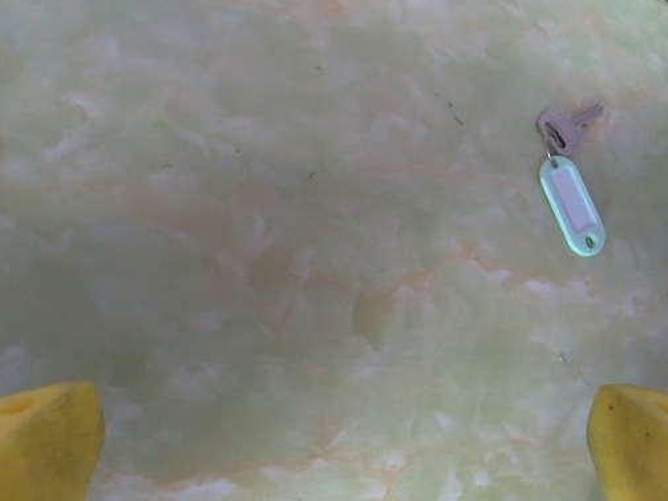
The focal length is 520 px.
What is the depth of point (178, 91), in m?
0.183
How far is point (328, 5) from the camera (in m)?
0.223
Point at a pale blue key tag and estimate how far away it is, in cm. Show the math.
Location: (565, 188)
Edge pixels: (550, 156), (594, 254)
Size in pixels = √((594 - 550)² + (254 - 156)²) = 107 px
Physical size ≈ 5.0 cm
Distance = focal length × physical size / size in pixels = 520 × 5.0 / 107 = 24.3 cm
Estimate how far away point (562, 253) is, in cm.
23.4
